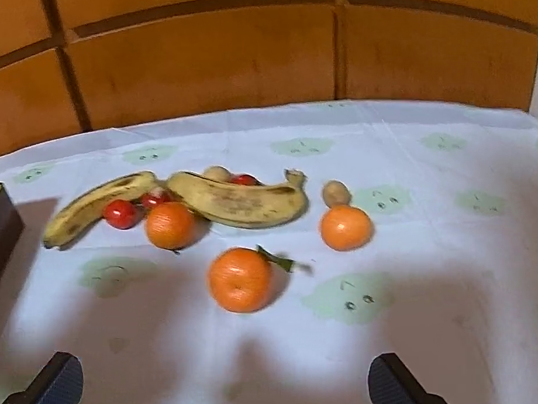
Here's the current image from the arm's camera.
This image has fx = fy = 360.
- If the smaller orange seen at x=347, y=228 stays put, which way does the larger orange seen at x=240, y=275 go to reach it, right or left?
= right
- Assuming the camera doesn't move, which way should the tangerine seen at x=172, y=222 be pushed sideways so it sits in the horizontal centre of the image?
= right
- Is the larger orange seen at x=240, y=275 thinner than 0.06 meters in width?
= yes
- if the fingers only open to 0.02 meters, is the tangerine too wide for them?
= yes
